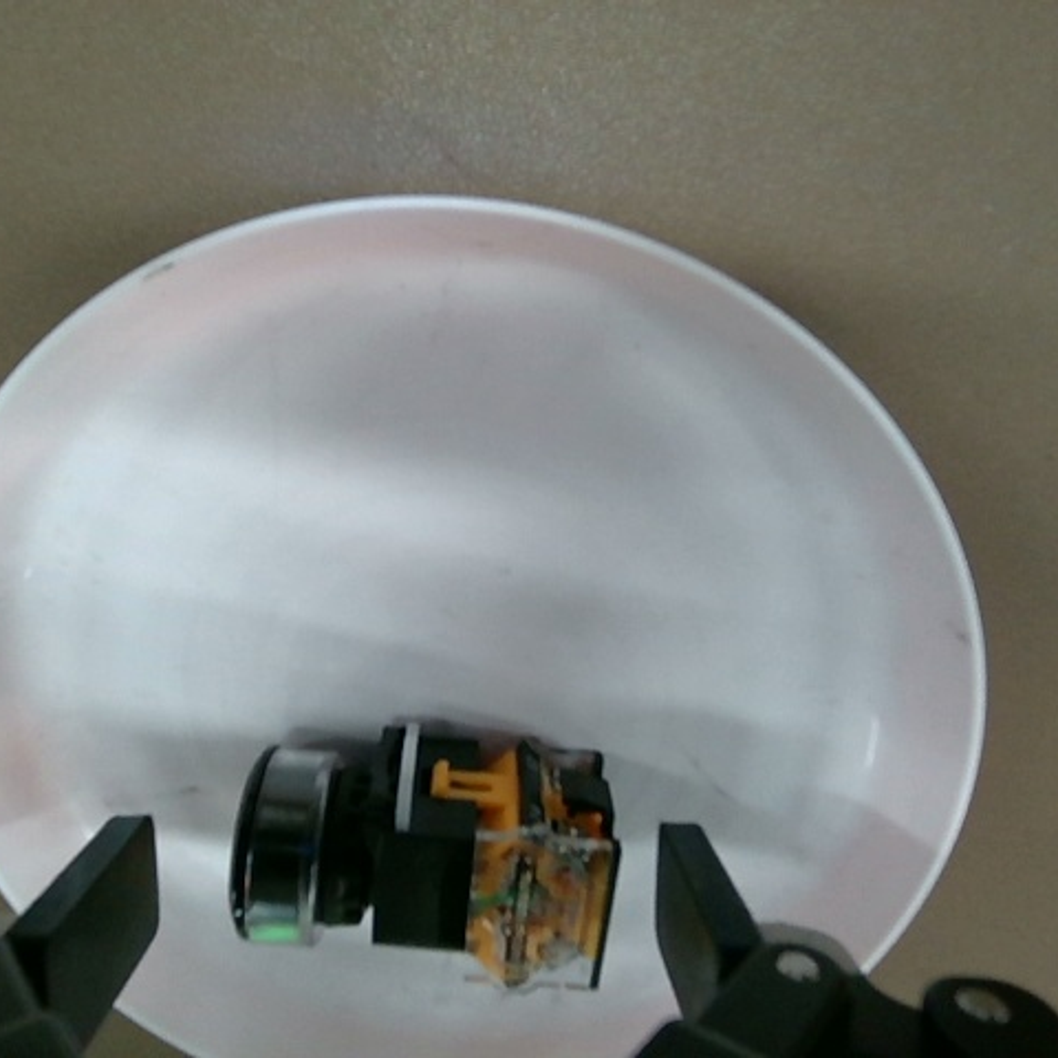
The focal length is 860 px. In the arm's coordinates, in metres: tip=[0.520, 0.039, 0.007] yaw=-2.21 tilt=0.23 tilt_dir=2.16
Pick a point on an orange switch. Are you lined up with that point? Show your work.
Orange switch: at (433, 862)
Spot straight below the gripper: (414, 842)
Error right in the image ≈ 0.006 m
Error up in the image ≈ 0.010 m (measured parallel to the ground, though from here the point appears below the landing spot)
Image right, in the arm's axes = (cos(yaw), sin(yaw)) = (cos(-2.21), sin(-2.21)) = (-0.597, -0.803)
Image up, in the arm's axes = (-sin(yaw), cos(yaw)) = (0.803, -0.597)
Move = error right * image right + error up * image up = 0.006 * (-0.597, -0.803) + 0.010 * (0.803, -0.597) = (0.004, -0.011) m
New position = tip + move = (0.520, 0.039) + (0.004, -0.011) = (0.524, 0.028) m
Length of the move = sqrt(0.004^2 + (-0.011)^2) = 0.012 m
Lined up (within 0.02 m)? 0.012 < 0.02, so yes
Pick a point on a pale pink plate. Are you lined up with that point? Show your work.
Pale pink plate: at (424, 441)
Spot straight below the gripper: (414, 842)
Error right in the image ≈ 0.004 m
Error up in the image ≈ 0.077 m
Image right, in the arm's axes = (cos(yaw), sin(yaw)) = (cos(-2.21), sin(-2.21)) = (-0.597, -0.803)
Image up, in the arm's axes = (-sin(yaw), cos(yaw)) = (0.803, -0.597)
Move = error right * image right + error up * image up = 0.004 * (-0.597, -0.803) + 0.077 * (0.803, -0.597) = (0.059, -0.049) m
New position = tip + move = (0.520, 0.039) + (0.059, -0.049) = (0.579, -0.010) m
Length of the move = sqrt(0.059^2 + (-0.049)^2) = 0.077 m
Lined up (within 0.02 m)? 0.077 >= 0.02, so no
